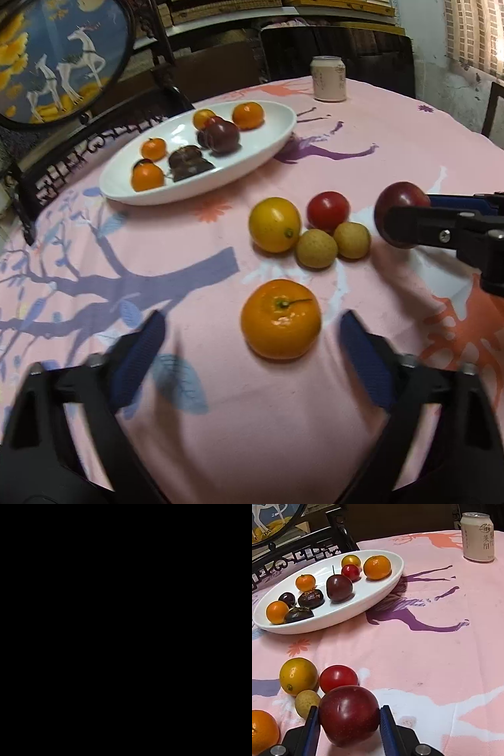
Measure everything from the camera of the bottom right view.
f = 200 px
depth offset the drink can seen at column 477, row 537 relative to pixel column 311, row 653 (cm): 8.2
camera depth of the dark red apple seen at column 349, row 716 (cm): 10.2
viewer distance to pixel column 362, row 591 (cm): 30.6
